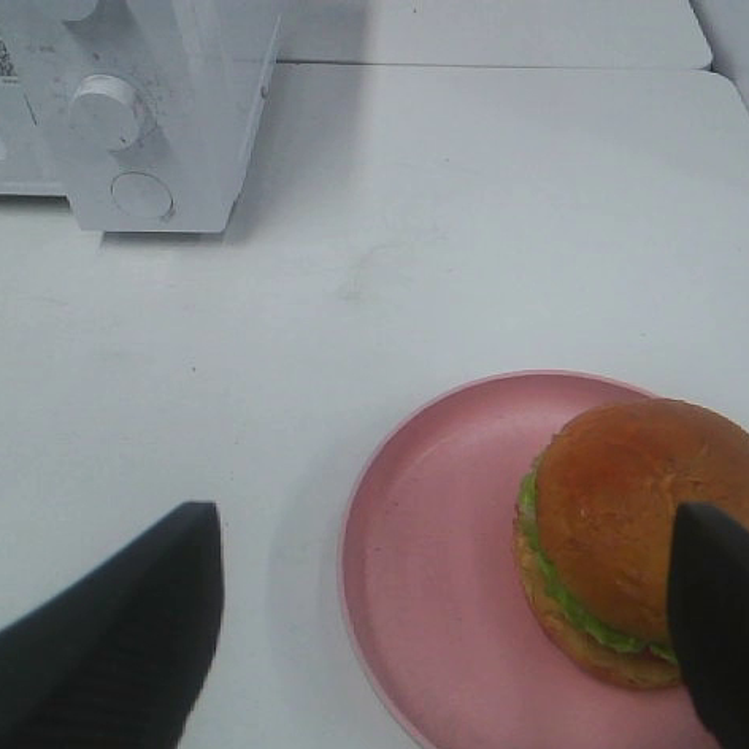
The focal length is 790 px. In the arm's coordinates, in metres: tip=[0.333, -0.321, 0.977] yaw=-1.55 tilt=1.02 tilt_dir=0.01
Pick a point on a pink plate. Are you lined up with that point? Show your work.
Pink plate: at (457, 657)
Where the gripper would land, going straight down: below the image
Error right in the image ~ 0.014 m
Error up in the image ~ 0.057 m
Image right, in the arm's axes = (cos(yaw), sin(yaw)) = (cos(-1.55), sin(-1.55)) = (0.021, -1.000)
Image up, in the arm's axes = (-sin(yaw), cos(yaw)) = (1.000, 0.021)
Move = error right * image right + error up * image up = 0.014 * (0.021, -1.000) + 0.057 * (1.000, 0.021) = (0.057, -0.013) m
Target = tip + move = (0.333, -0.321) + (0.057, -0.013) = (0.390, -0.334) m
Length of the move = sqrt(0.057**2 + (-0.013)**2) = 0.058 m
Lined up (within 0.02 m)? 0.058 >= 0.02, so no
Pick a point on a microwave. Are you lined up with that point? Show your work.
Microwave: at (119, 107)
Where the gripper would land, going straight down: below the image
Error right in the image ~ -0.168 m
Error up in the image ~ 0.318 m
Image right, in the arm's axes = (cos(yaw), sin(yaw)) = (cos(-1.55), sin(-1.55)) = (0.021, -1.000)
Image up, in the arm's axes = (-sin(yaw), cos(yaw)) = (1.000, 0.021)
Move = error right * image right + error up * image up = -0.168 * (0.021, -1.000) + 0.318 * (1.000, 0.021) = (0.314, 0.175) m
Target = tip + move = (0.333, -0.321) + (0.314, 0.175) = (0.647, -0.146) m
Length of the move = sqrt(0.314**2 + 0.175**2) = 0.359 m
Lined up (within 0.02 m)? 0.359 >= 0.02, so no
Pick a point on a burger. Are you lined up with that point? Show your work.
Burger: at (602, 492)
Where the gripper would land, going straight down: below the image
Error right in the image ~ 0.066 m
Error up in the image ~ 0.093 m
Image right, in the arm's axes = (cos(yaw), sin(yaw)) = (cos(-1.55), sin(-1.55)) = (0.021, -1.000)
Image up, in the arm's axes = (-sin(yaw), cos(yaw)) = (1.000, 0.021)
Move = error right * image right + error up * image up = 0.066 * (0.021, -1.000) + 0.093 * (1.000, 0.021) = (0.094, -0.064) m
Target = tip + move = (0.333, -0.321) + (0.094, -0.064) = (0.427, -0.385) m
Length of the move = sqrt(0.094**2 + (-0.064)**2) = 0.114 m
Lined up (within 0.02 m)? 0.114 >= 0.02, so no
